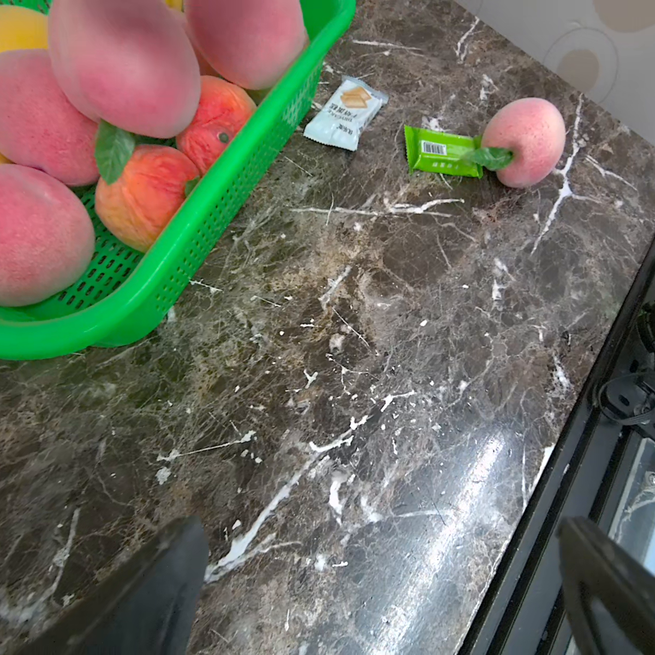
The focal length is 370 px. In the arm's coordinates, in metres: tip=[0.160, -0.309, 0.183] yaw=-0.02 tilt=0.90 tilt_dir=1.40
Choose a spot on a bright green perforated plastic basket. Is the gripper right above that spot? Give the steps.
Bright green perforated plastic basket: pixel (115, 303)
Going straight down, the gripper lands at: (330, 510)
Gap right in the image ≈ -0.118 m
Gap up in the image ≈ 0.090 m
Image right, in the arm's axes = (cos(yaw), sin(yaw)) = (cos(-0.02), sin(-0.02)) = (1.000, -0.020)
Image up, in the arm's axes = (-sin(yaw), cos(yaw)) = (0.020, 1.000)
Move = gap right × image right + gap up × image up = -0.118 × (1.000, -0.020) + 0.090 × (0.020, 1.000) = (-0.116, 0.092) m
Target = tip + move = (0.160, -0.309) + (-0.116, 0.092) = (0.044, -0.217) m
Distance to move = √((-0.116)² + 0.092²) = 0.148 m
Lined up (within 0.02 m)? 0.148 ≥ 0.02, so no
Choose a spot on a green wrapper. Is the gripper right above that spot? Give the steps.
Green wrapper: pixel (435, 151)
Going straight down, the gripper lands at: (330, 510)
Gap right in the image ≈ 0.088 m
Gap up in the image ≈ 0.308 m
Image right, in the arm's axes = (cos(yaw), sin(yaw)) = (cos(-0.02), sin(-0.02)) = (1.000, -0.020)
Image up, in the arm's axes = (-sin(yaw), cos(yaw)) = (0.020, 1.000)
Move = gap right × image right + gap up × image up = 0.088 × (1.000, -0.020) + 0.308 × (0.020, 1.000) = (0.094, 0.306) m
Target = tip + move = (0.160, -0.309) + (0.094, 0.306) = (0.254, -0.003) m
Distance to move = √(0.094² + 0.306²) = 0.320 m
Lined up (within 0.02 m)? 0.320 ≥ 0.02, so no
